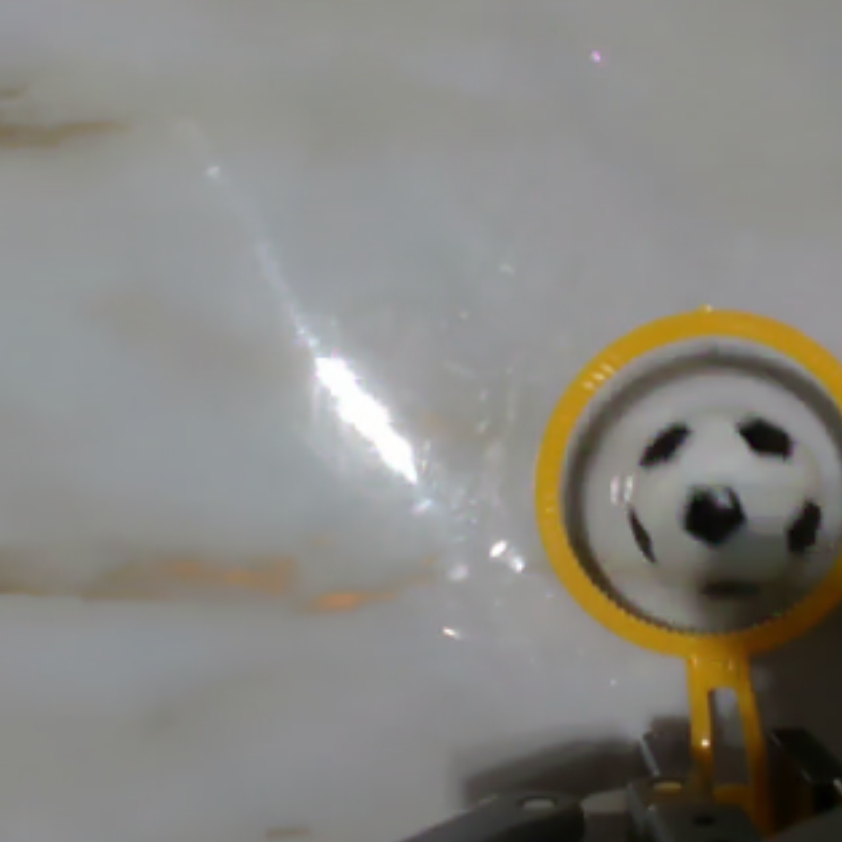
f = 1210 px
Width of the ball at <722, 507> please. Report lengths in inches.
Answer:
Edge to edge, the ball at <722, 507> spans 1.5 inches.
